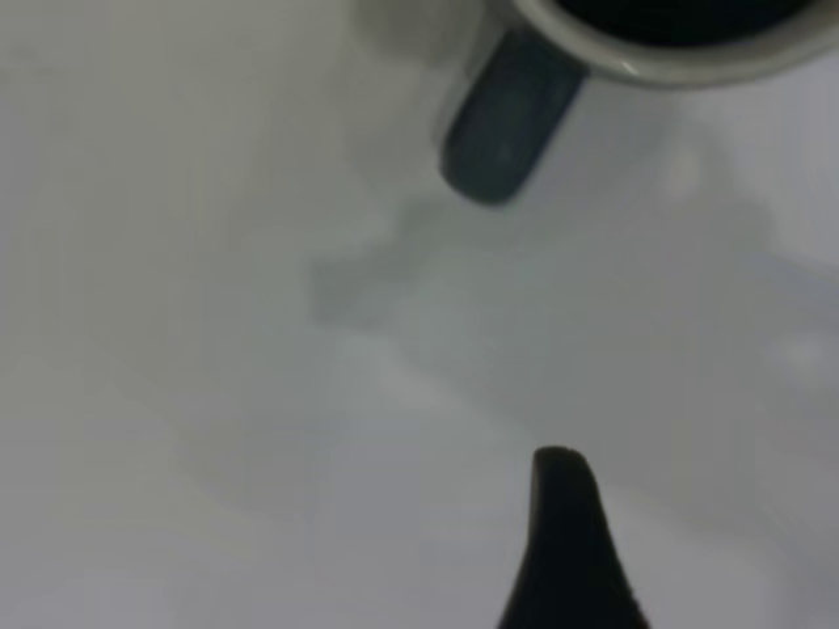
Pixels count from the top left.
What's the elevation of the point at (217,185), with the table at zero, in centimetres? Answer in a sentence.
It's 0.0 cm up.

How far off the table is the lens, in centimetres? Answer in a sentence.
The camera is at 24.1 cm.

